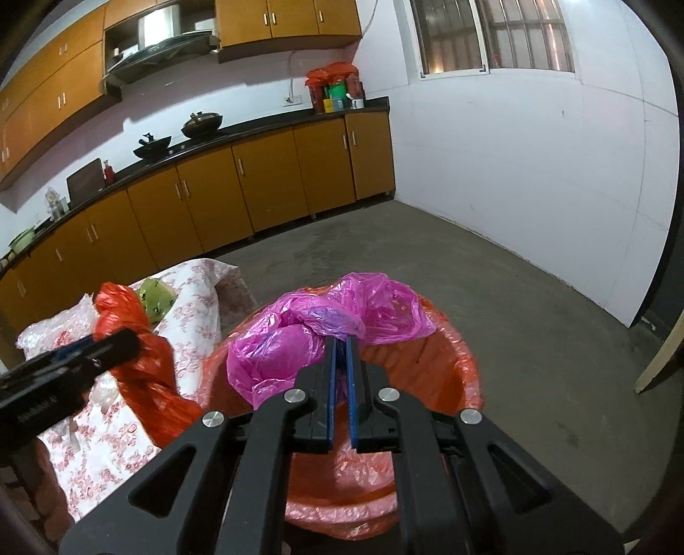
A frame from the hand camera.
camera range to pixel (243,253): 1.67 metres
d(pixel (227,117), pixel (466,131)): 1.76 metres
pixel (296,229) depth (from camera): 1.86 metres
estimated depth of pixel (290,176): 1.66 metres
pixel (227,117) depth from viewpoint: 1.69 metres
greater camera distance (pixel (166,381), pixel (466,131)): Pixel (466,131)
line length pixel (235,422) to pixel (290,176): 1.77 metres
